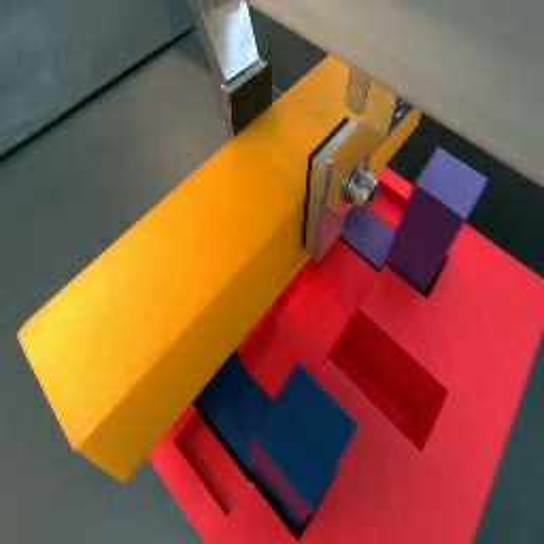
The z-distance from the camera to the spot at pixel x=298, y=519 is 150 millimeters.
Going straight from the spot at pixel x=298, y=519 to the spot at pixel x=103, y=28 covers 432 millimeters.
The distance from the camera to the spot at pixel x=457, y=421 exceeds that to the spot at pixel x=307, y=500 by 64 millimeters.
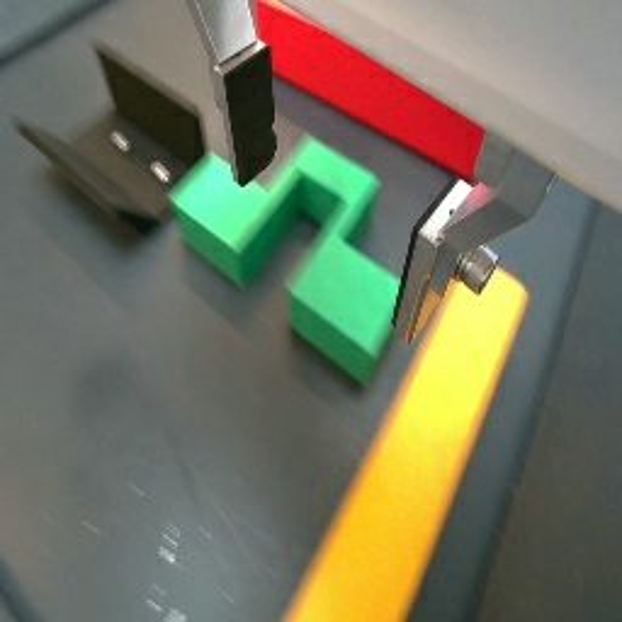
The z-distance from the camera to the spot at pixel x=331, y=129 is 349 millimeters.
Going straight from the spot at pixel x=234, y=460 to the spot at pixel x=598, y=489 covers 184 millimeters.
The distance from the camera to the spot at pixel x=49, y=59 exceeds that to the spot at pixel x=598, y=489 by 218 millimeters.
